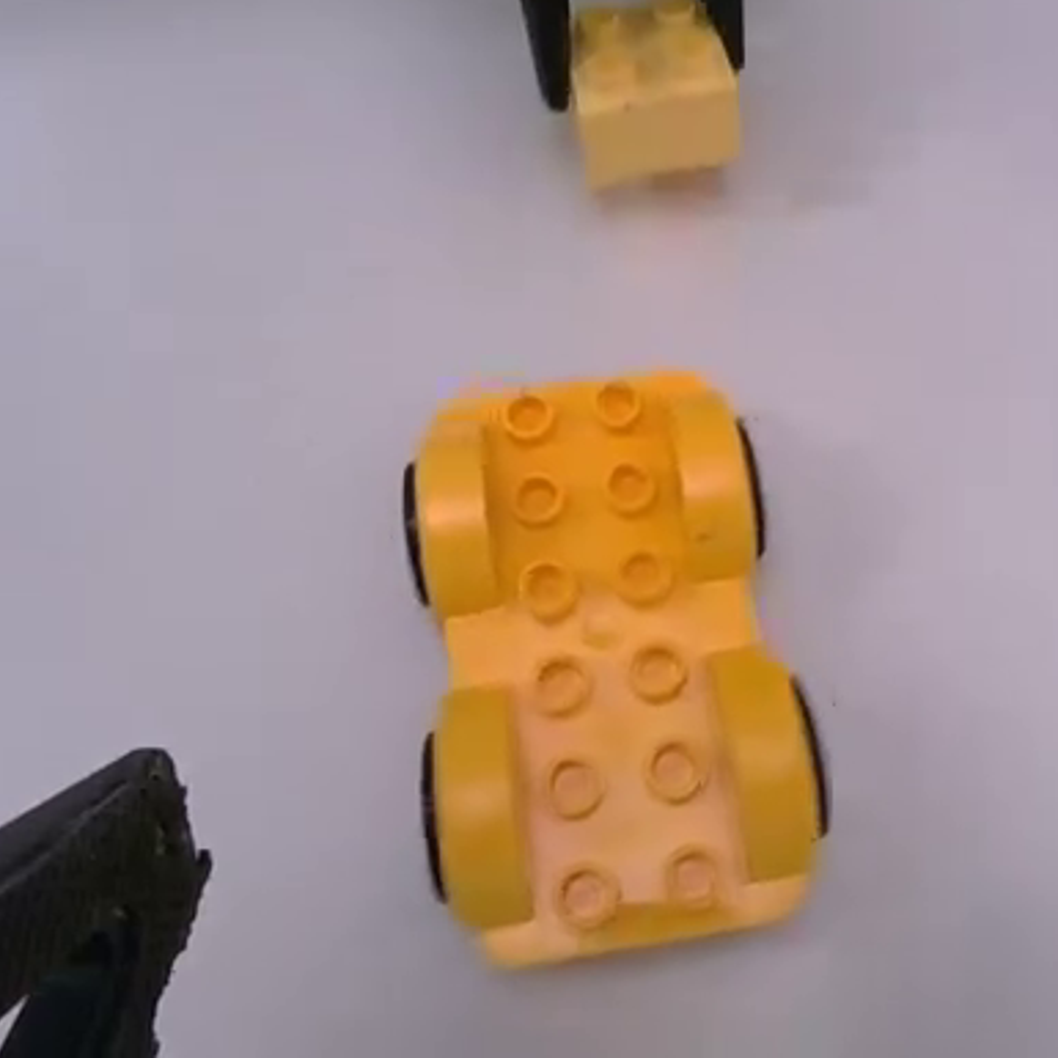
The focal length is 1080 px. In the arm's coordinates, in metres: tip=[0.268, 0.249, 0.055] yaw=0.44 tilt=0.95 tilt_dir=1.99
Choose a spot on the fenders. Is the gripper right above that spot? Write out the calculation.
Fenders: at (482, 809)
Spot straight below the gripper: (658, 881)
Error right in the image ≈ -0.025 m
Error up in the image ≈ 0.008 m
Image right, in the arm's axes = (cos(yaw), sin(yaw)) = (cos(0.44), sin(0.44)) = (0.905, 0.426)
Image up, in the arm's axes = (-sin(yaw), cos(yaw)) = (-0.426, 0.905)
Move = error right * image right + error up * image up = -0.025 * (0.905, 0.426) + 0.008 * (-0.426, 0.905) = (-0.026, -0.003) m
New position = tip + move = (0.268, 0.249) + (-0.026, -0.003) = (0.242, 0.246) m
Distance to move = sqrt((-0.026)^2 + (-0.003)^2) = 0.026 m
Lined up (within 0.02 m)? 0.026 >= 0.02, so no
